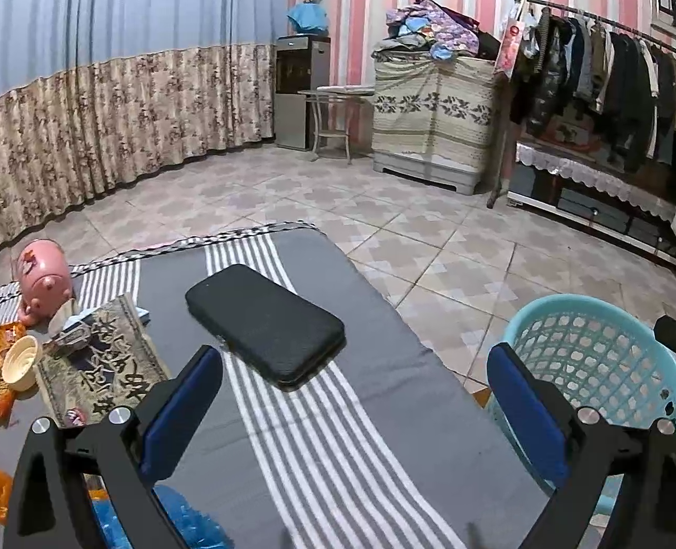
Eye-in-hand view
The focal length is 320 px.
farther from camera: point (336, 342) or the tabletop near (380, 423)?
point (336, 342)
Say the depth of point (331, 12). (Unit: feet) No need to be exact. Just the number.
7
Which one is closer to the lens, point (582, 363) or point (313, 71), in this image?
point (582, 363)
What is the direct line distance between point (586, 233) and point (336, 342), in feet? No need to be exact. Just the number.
7
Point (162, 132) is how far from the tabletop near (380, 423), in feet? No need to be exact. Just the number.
8
